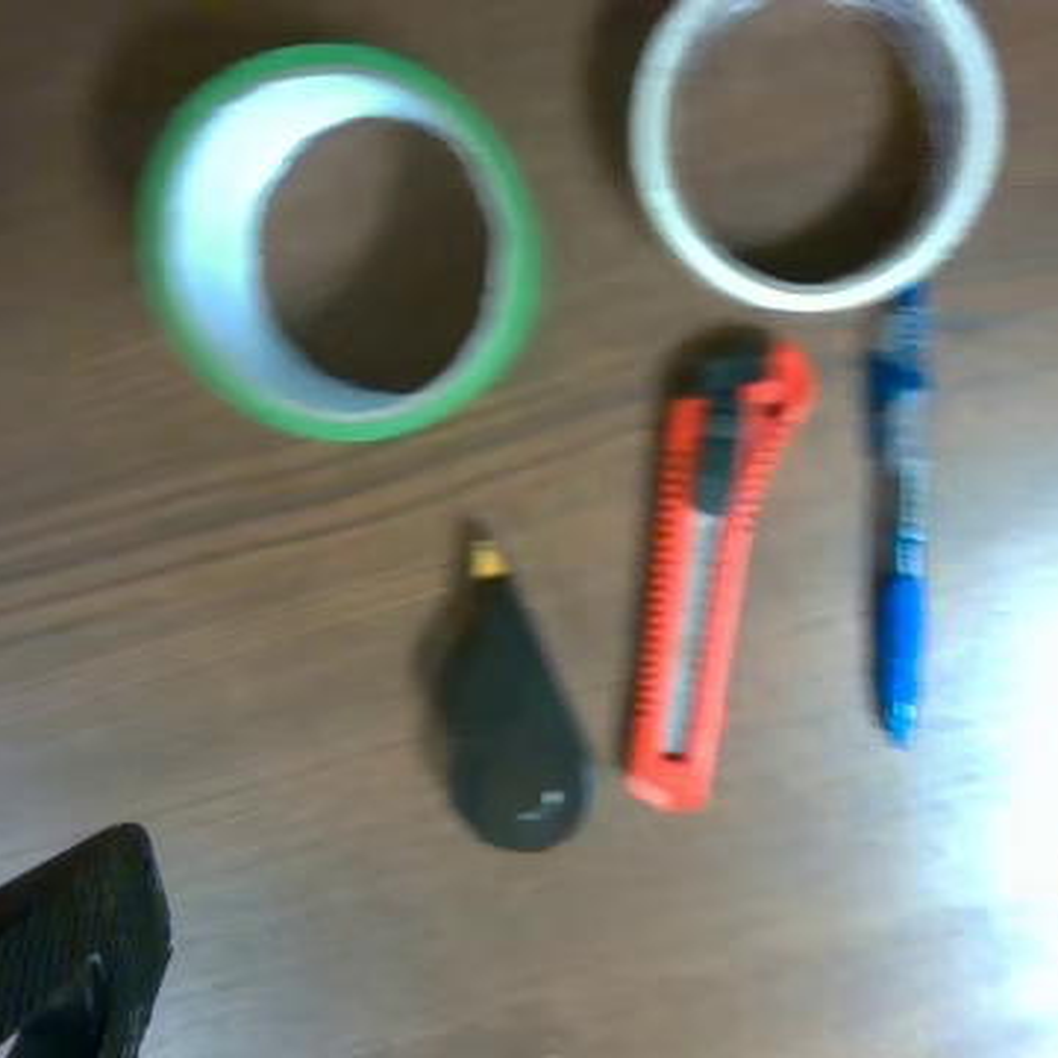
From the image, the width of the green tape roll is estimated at 3.6 inches.
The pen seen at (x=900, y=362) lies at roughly 10.8 inches from the camera.
